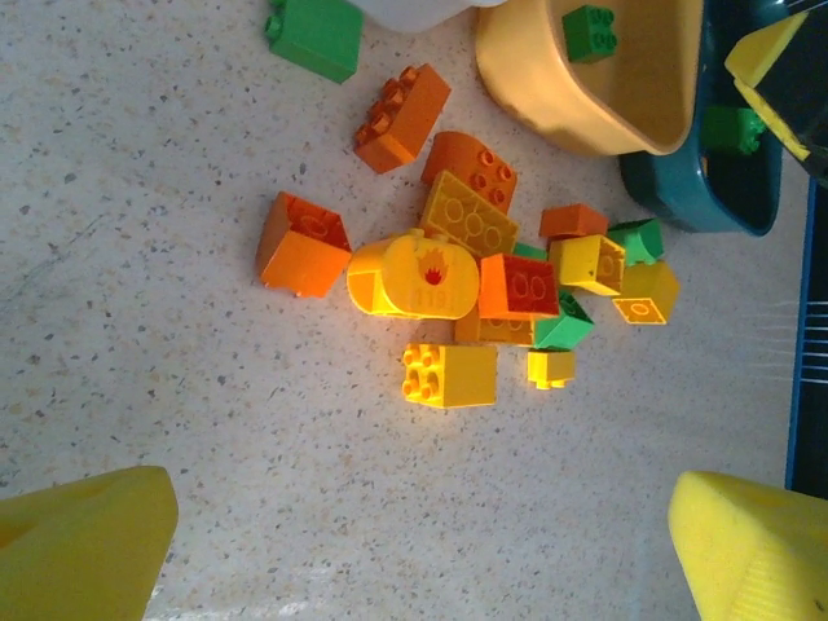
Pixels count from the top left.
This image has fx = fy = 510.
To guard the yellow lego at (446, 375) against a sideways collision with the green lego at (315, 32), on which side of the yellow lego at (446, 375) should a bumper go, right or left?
left

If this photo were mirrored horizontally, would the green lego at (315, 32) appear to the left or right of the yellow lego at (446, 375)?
right

